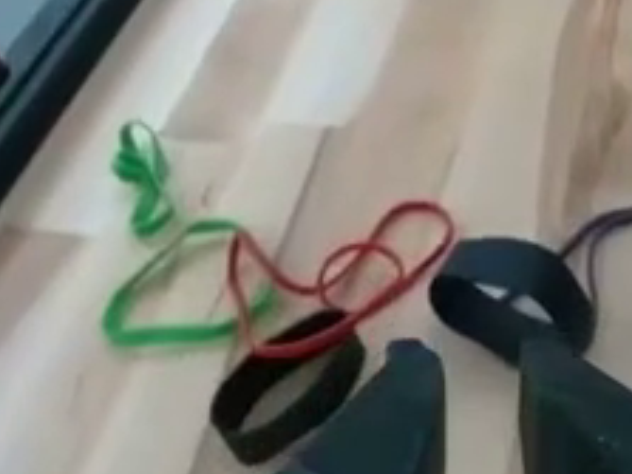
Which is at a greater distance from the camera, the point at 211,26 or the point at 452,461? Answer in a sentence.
That's the point at 211,26.
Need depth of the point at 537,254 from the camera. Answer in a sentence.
It's about 271 mm away.
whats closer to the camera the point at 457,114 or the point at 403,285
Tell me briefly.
Closer: the point at 403,285
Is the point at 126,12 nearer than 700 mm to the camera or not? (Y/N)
Y
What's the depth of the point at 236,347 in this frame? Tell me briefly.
Somewhere near 316 mm.
